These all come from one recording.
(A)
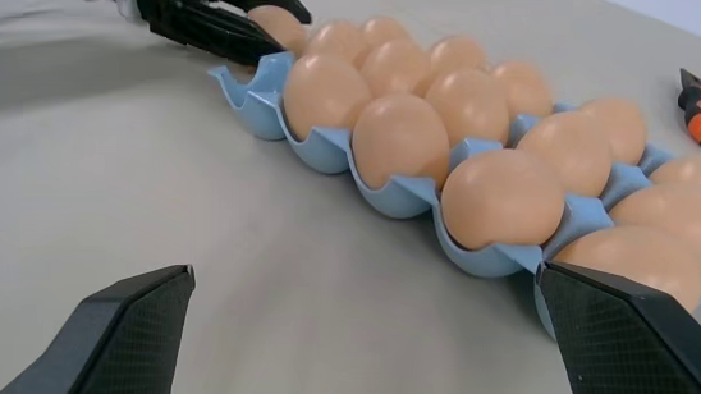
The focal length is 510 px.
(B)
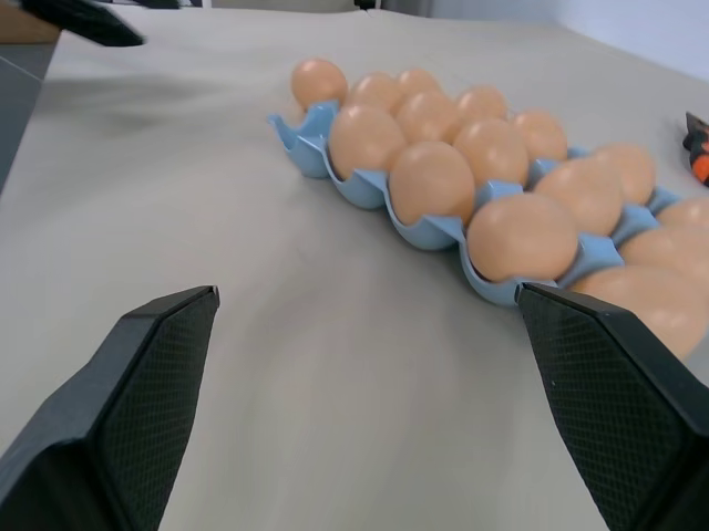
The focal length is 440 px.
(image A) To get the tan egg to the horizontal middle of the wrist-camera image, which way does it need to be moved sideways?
Left
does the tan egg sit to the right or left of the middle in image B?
Right
